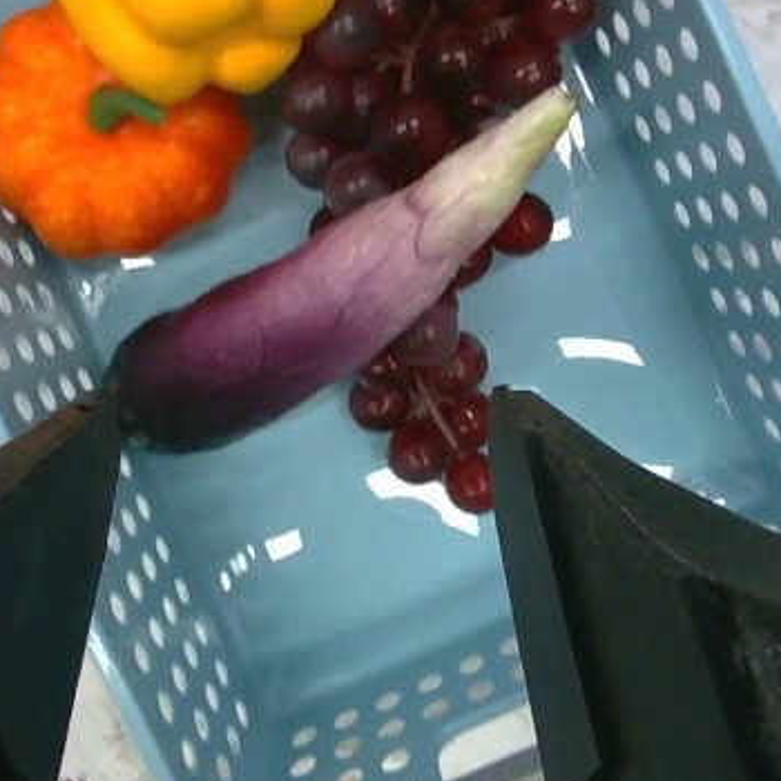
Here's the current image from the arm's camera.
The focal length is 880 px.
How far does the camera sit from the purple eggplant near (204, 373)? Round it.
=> 24 centimeters
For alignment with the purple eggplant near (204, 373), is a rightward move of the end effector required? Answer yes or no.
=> No
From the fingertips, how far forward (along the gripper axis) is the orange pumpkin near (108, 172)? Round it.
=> 10 centimeters
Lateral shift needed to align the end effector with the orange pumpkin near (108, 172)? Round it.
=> 6 centimeters left
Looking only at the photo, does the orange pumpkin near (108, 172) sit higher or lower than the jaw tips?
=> Higher
